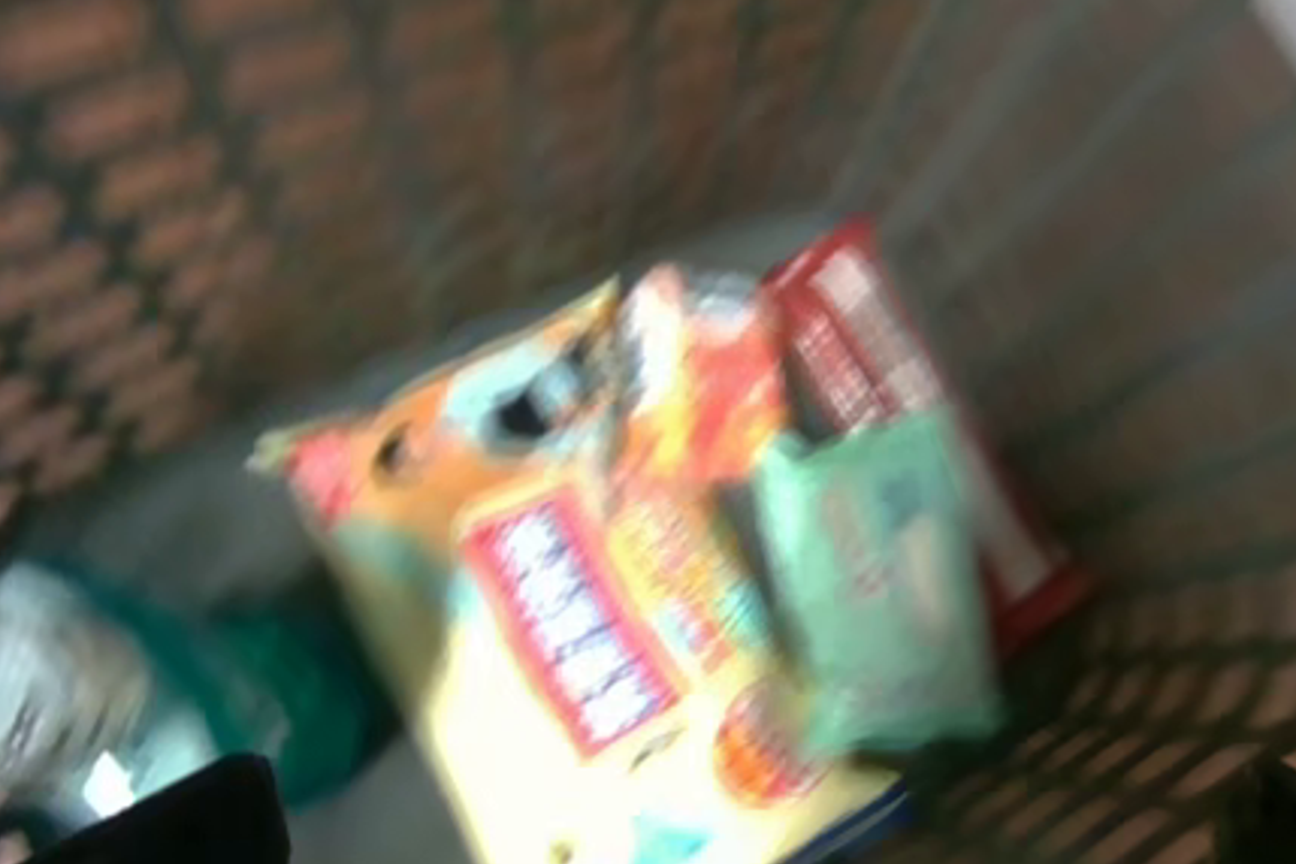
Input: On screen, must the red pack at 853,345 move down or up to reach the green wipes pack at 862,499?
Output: Down
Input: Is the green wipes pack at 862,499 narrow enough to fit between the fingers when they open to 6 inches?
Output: Yes
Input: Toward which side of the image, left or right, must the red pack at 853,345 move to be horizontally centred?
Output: Left
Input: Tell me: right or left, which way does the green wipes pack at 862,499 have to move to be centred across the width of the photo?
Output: Left
